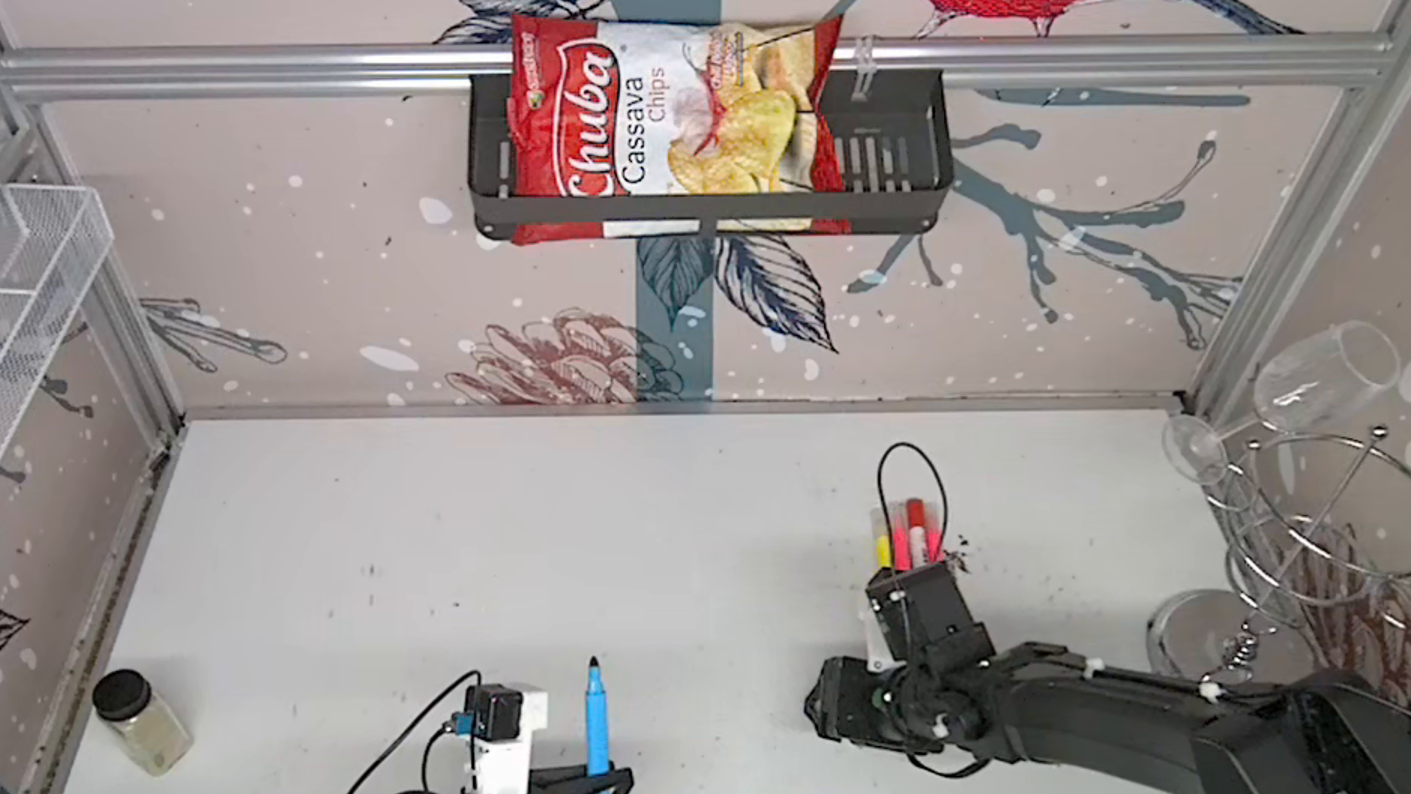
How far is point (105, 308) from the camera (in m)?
1.134
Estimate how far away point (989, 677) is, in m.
0.709
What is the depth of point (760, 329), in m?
1.213
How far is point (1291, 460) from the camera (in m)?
1.115
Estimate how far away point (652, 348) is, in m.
1.229
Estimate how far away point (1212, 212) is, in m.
1.084
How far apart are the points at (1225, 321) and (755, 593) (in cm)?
61.2
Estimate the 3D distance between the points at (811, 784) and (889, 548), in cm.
27.3
